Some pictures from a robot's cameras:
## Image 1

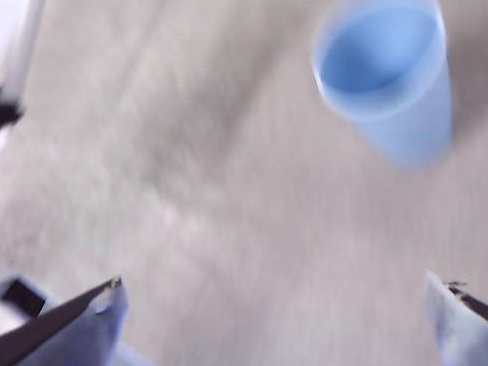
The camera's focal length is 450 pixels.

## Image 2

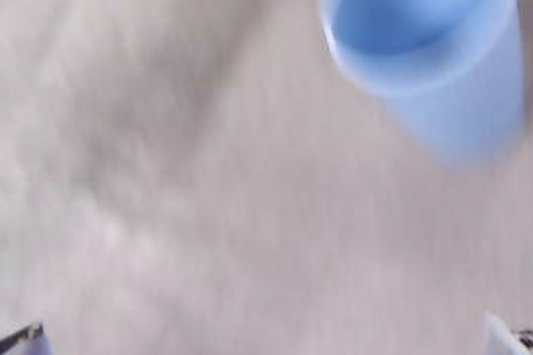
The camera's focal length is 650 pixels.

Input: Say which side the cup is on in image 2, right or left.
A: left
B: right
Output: B: right
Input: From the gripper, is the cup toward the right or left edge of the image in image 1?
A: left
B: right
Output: B: right
